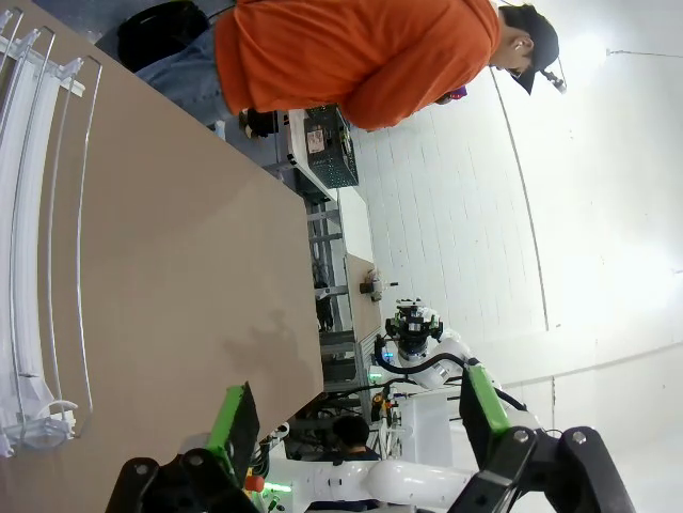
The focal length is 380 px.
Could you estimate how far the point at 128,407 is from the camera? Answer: Approx. 15.2 in.
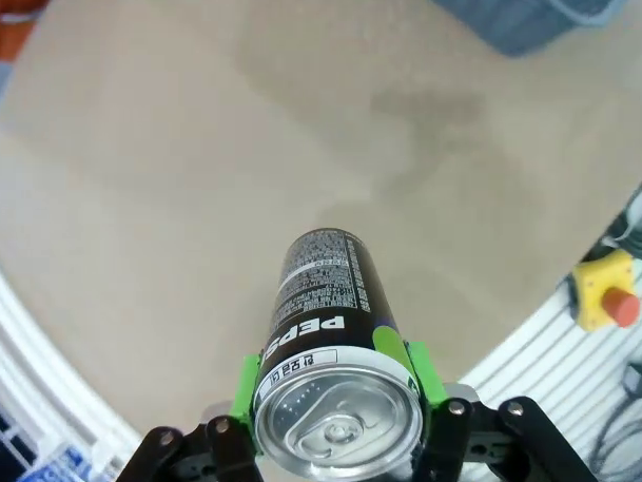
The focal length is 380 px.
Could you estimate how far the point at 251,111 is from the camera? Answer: Approx. 11.7 in.
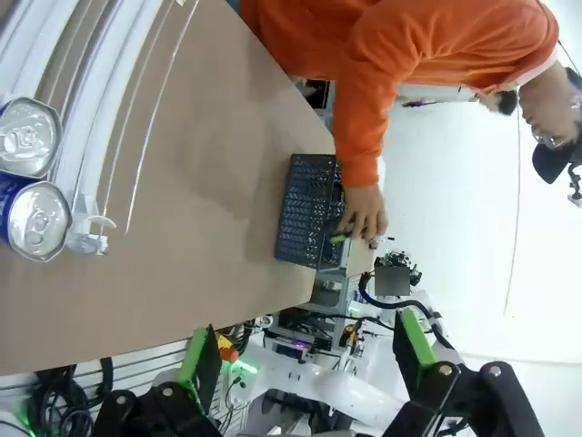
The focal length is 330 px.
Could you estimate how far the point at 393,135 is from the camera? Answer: Approx. 155.0 in.
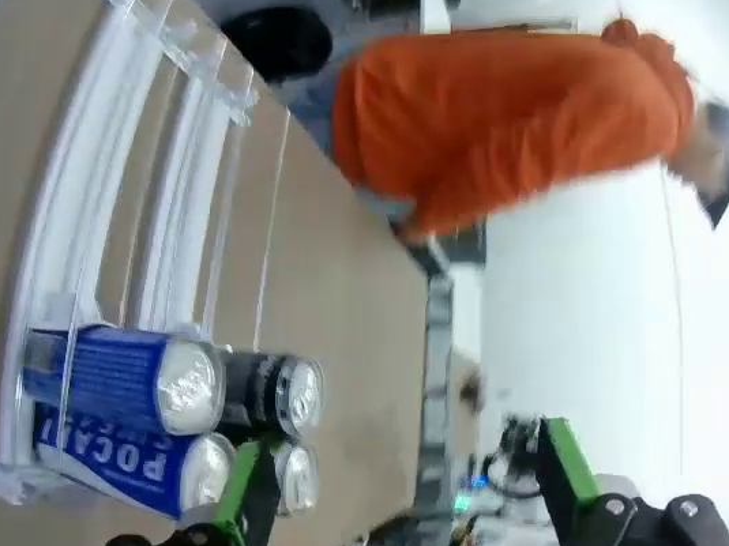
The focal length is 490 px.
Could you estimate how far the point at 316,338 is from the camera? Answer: Approx. 27.0 in.
